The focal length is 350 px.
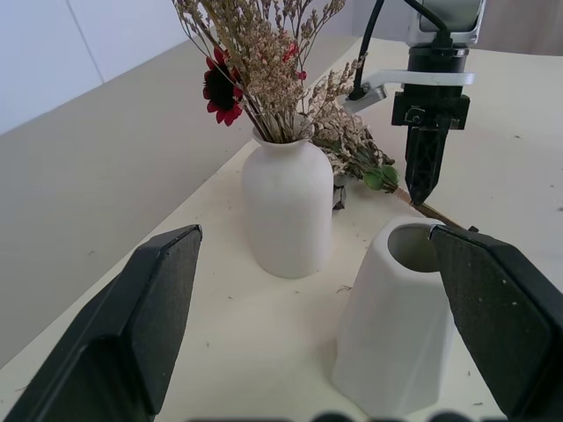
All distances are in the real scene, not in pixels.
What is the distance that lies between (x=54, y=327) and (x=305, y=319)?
216 mm

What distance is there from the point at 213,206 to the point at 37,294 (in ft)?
0.615

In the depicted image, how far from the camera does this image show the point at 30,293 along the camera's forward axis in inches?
12.56

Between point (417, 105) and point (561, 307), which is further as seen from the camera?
point (417, 105)

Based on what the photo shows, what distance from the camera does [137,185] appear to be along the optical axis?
0.422 m

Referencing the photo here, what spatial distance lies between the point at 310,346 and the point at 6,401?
0.228 metres

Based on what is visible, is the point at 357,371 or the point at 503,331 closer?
the point at 503,331

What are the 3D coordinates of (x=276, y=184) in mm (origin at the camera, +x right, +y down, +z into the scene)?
(-5, -21, 244)

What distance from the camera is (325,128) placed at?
1.189 ft

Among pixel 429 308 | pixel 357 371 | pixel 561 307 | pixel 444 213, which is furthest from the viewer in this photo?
pixel 444 213

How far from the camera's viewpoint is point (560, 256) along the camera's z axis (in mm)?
306

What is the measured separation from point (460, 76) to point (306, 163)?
0.456ft

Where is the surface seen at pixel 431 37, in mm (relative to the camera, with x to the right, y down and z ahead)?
(114, -137, 263)

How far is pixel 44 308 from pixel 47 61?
0.468 metres

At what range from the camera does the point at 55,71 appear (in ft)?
1.914

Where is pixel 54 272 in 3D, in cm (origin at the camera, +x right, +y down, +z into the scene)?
(-22.6, 5.8, 33.5)

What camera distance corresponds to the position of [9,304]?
312mm

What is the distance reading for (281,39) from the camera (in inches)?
6.97

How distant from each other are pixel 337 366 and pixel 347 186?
215mm

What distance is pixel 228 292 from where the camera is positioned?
30.1cm

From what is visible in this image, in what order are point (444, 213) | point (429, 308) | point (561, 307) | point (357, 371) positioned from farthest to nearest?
point (444, 213) → point (357, 371) → point (429, 308) → point (561, 307)

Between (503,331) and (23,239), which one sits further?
(23,239)

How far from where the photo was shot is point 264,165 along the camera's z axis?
0.803 ft
